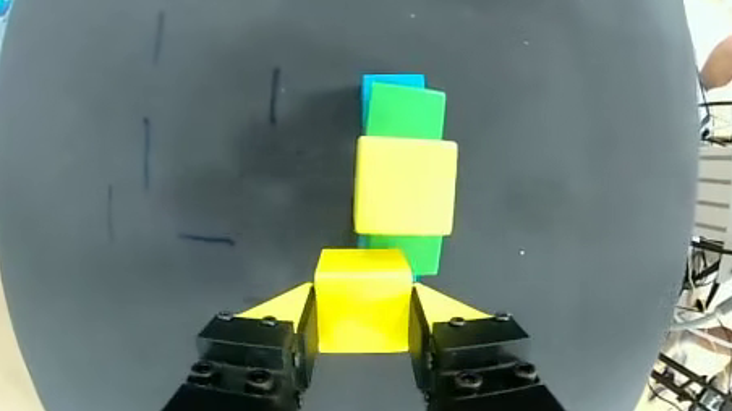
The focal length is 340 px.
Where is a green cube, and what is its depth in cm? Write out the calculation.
Pixel: (405, 112)
Edge pixels: (369, 108), (444, 113)
Span in pixels = √((444 - 369)² + (113 - 108)²) = 75 px
Physical span ≈ 3.0 cm
Depth = focal length · physical span / span in pixels = 340 · 3.0 / 75 = 13.6 cm
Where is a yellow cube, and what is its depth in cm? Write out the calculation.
Pixel: (405, 175)
Edge pixels: (354, 184), (455, 190)
Span in pixels = √((455 - 354)² + (190 - 184)²) = 101 px
Physical span ≈ 3.1 cm
Depth = focal length · physical span / span in pixels = 340 · 3.1 / 101 = 10.4 cm
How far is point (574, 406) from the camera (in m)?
0.205
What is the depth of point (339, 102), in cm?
19.1
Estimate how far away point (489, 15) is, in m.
0.196
